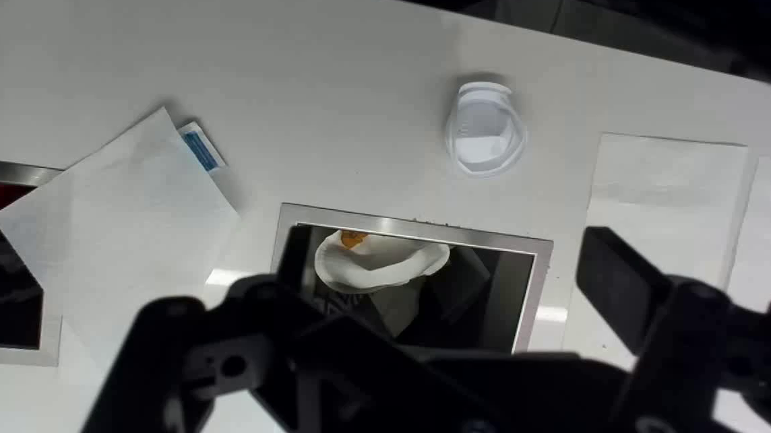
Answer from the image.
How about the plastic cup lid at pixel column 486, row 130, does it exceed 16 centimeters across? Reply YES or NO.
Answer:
NO
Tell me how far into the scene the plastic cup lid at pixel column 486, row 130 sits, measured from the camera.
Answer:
Depth: 47.8 centimeters.
